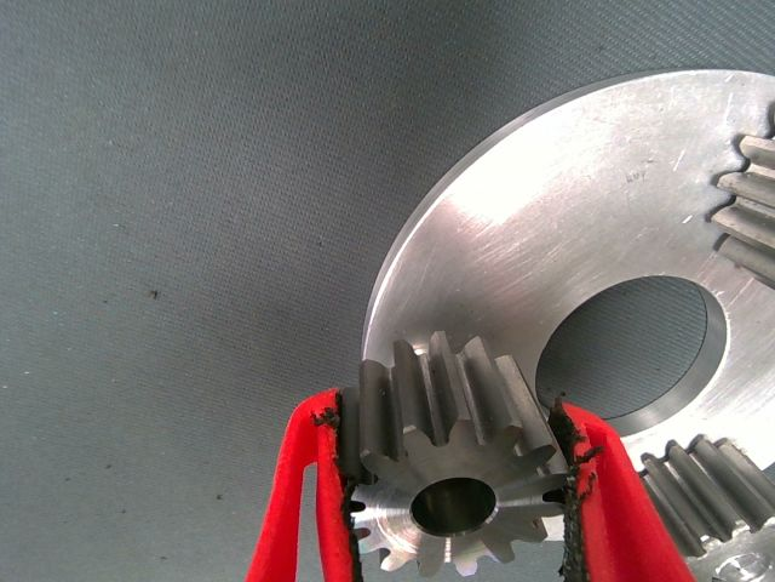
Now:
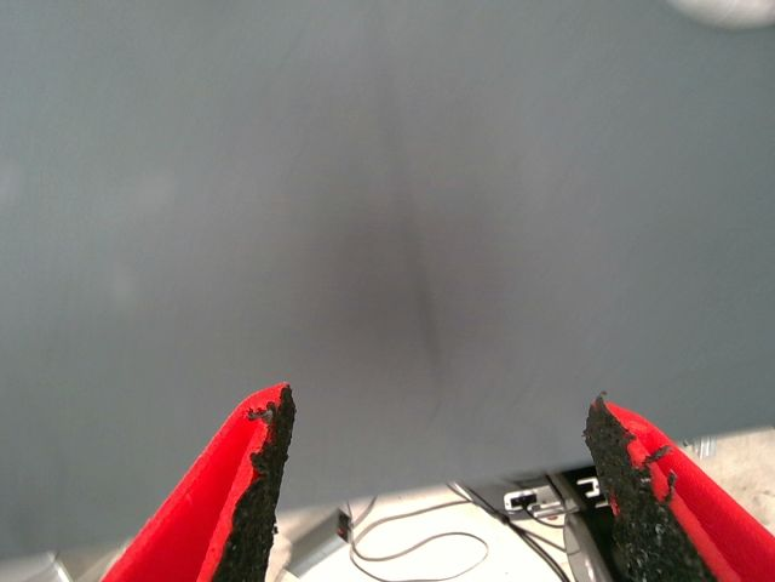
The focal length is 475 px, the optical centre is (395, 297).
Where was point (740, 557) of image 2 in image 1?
on the gripper
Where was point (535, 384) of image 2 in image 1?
out of view
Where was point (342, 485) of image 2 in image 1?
out of view
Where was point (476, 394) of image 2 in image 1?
out of view
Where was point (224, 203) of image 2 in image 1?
out of view
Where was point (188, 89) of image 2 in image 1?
out of view
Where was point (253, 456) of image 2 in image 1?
on the gripper
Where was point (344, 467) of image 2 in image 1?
out of view
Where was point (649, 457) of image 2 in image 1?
on the gripper
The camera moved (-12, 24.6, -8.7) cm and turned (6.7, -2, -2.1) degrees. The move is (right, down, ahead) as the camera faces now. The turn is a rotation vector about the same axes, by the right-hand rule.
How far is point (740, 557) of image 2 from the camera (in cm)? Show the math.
In image 1: it moves with the camera, so can't triangulate
Depth ≈ 6.2 cm
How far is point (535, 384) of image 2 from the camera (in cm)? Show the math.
In image 1: out of view, so can't triangulate
Depth ≈ 31.5 cm
